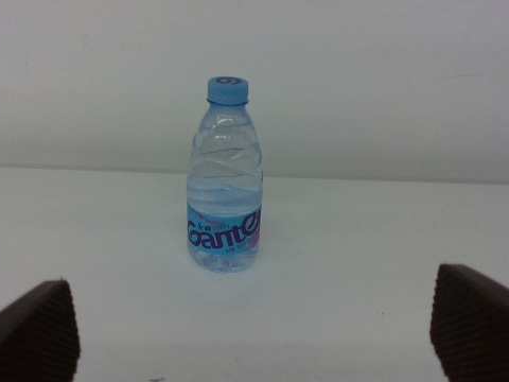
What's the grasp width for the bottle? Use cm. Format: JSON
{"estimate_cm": 6.2}
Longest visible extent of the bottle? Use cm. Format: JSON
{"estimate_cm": 16.8}
